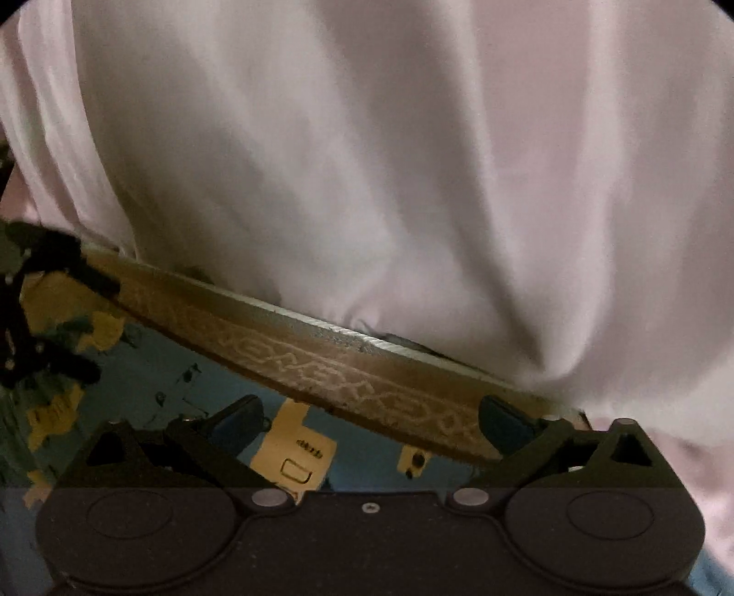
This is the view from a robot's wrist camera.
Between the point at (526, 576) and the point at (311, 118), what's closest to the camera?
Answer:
the point at (526, 576)
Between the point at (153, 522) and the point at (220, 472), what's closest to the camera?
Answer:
the point at (153, 522)
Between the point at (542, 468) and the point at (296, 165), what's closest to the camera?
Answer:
the point at (542, 468)
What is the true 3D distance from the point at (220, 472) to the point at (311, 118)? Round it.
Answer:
7 inches
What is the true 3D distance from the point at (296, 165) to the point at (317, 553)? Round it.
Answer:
8 inches
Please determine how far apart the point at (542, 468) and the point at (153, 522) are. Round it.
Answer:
3 inches
